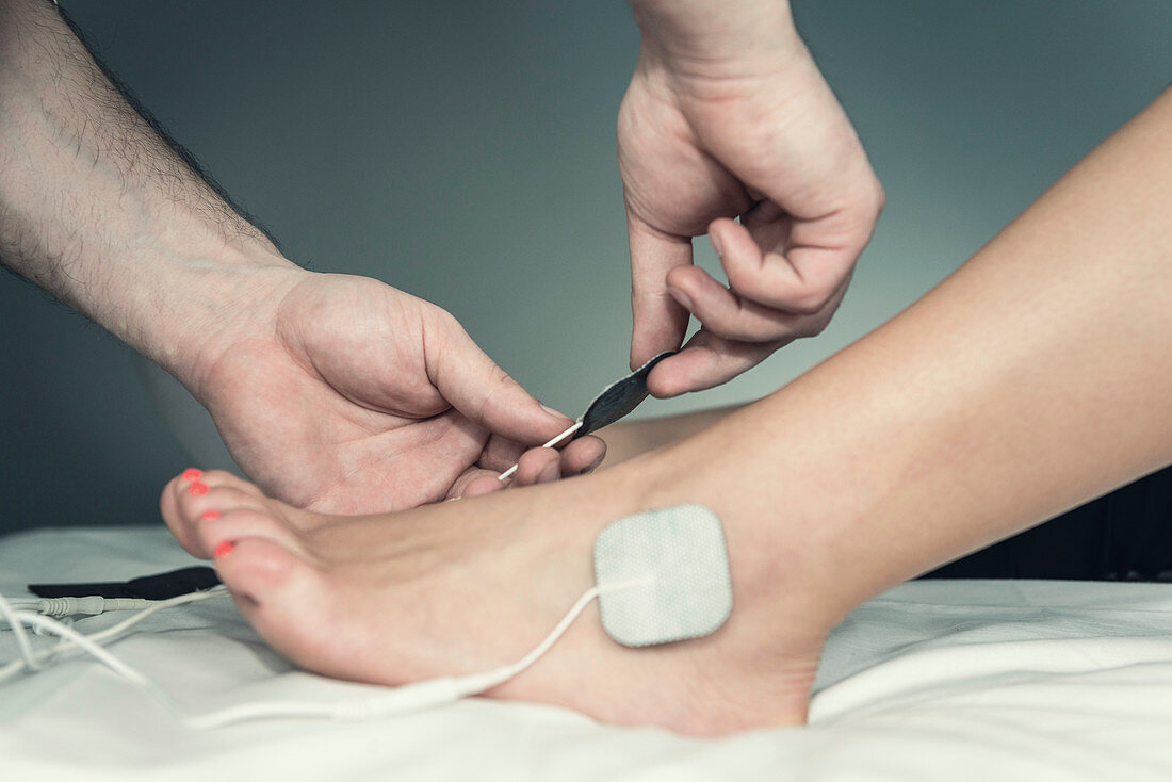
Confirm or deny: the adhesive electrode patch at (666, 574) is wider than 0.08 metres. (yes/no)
no
